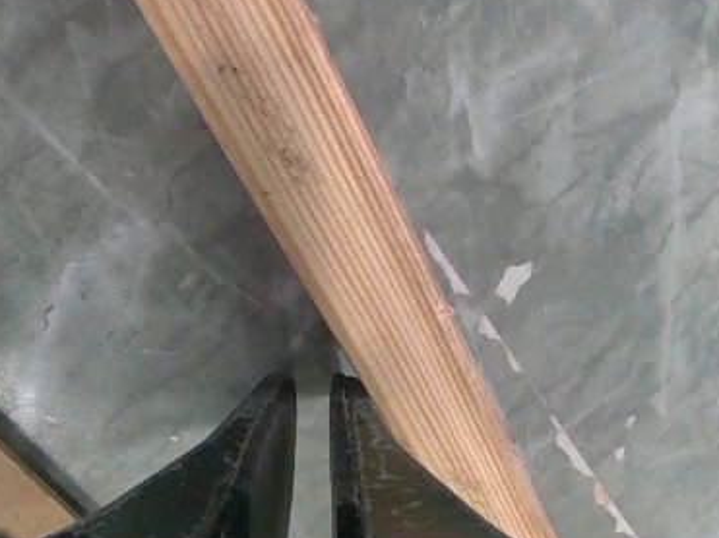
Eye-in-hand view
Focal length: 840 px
The depth gap between the point at (14, 461) and the farther point at (526, 256) is 2.1 cm.
Going straight from the point at (126, 281) to the point at (526, 256) covers 7.2 cm.
Along the camera's viewing axis, the point at (126, 281) is 13.1 cm out.
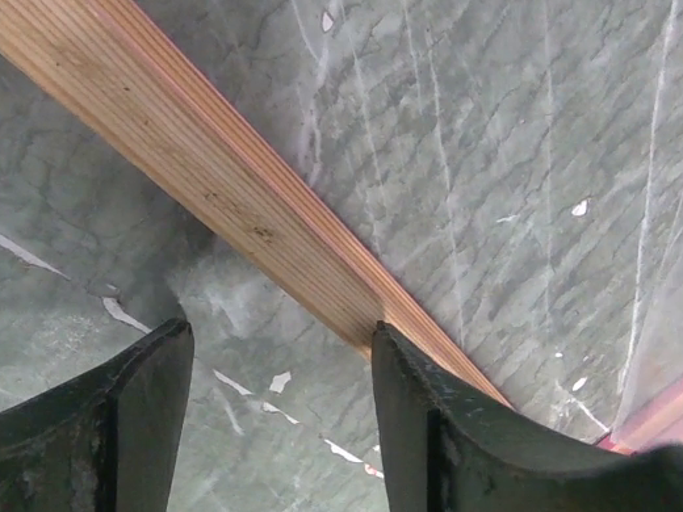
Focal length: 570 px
Going straight from the point at (311, 160) to the point at (33, 378) covers 9.0 cm.
Along the camera's viewing axis, the point at (229, 338) is 15.8 cm out.
